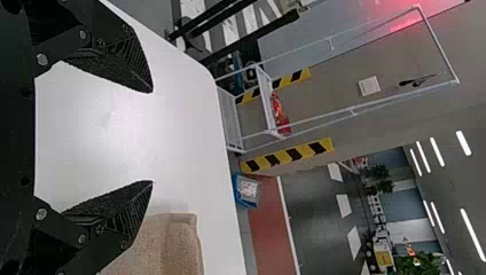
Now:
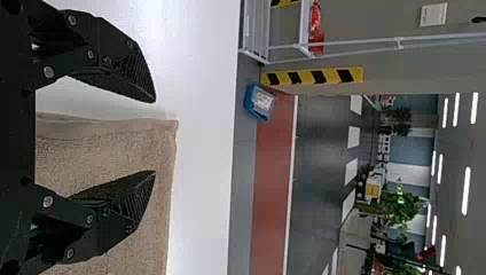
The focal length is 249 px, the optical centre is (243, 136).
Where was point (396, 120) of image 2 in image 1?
[376, 179]
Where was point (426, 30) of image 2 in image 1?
[369, 97]
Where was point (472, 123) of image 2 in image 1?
[443, 165]
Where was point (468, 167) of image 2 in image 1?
[462, 209]
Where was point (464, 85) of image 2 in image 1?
[419, 134]
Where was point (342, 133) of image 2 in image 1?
[331, 203]
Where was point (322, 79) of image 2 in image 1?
[298, 156]
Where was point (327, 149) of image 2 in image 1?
[323, 223]
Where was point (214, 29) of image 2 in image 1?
[204, 128]
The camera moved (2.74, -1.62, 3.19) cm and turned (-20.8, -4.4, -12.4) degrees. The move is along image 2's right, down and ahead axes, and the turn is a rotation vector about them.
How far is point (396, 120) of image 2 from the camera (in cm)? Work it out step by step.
In image 1: (376, 179)
Lens distortion: small
With the camera's turn undone = (376, 179) rotated by (20.8, 4.4, 12.4) degrees = (396, 119)
Shift in y = 119 - 120 = -1 px, too small to triangulate
Depth by eye ~ 1228.9 cm
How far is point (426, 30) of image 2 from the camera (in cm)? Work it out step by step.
In image 1: (369, 97)
Lens distortion: small
With the camera's turn undone = (369, 97) rotated by (20.8, 4.4, 12.4) degrees = (428, 28)
Shift in x = 428 - 426 = 2 px, too small to triangulate
Depth by eye ~ 147.8 cm
